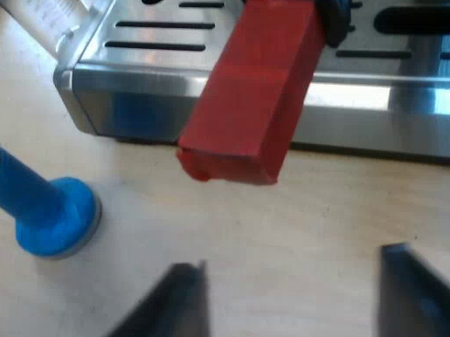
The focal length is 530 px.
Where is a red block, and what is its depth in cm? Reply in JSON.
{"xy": [238, 132], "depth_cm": 12.0}
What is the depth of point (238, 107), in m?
0.124
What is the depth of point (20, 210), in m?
0.290
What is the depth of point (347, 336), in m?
0.247
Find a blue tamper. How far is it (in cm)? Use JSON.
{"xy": [58, 211], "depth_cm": 30.4}
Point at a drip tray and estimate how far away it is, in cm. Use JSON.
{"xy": [440, 72], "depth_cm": 23.6}
